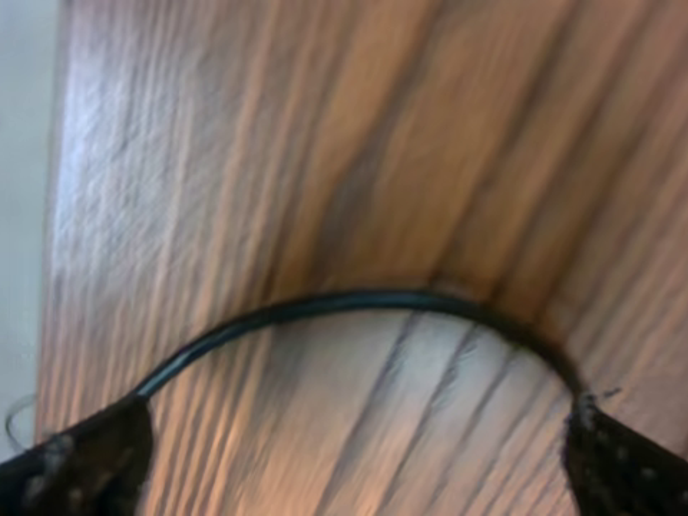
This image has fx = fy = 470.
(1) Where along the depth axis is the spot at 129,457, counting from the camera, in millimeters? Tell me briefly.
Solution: Approximately 88 mm.
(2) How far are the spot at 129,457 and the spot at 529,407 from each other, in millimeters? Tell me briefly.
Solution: Best guess: 91 mm.
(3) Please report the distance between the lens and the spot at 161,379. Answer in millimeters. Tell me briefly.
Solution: Somewhere near 113 mm.
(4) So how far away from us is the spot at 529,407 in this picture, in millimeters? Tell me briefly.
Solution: Roughly 116 mm.
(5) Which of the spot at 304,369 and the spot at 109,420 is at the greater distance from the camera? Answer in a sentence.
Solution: The spot at 304,369 sits farther back.
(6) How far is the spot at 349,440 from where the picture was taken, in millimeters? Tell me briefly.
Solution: Somewhere near 120 mm.
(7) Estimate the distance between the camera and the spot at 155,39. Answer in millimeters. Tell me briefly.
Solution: 88 mm or so.
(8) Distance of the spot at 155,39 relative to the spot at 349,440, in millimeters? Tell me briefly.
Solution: 100 mm or so.
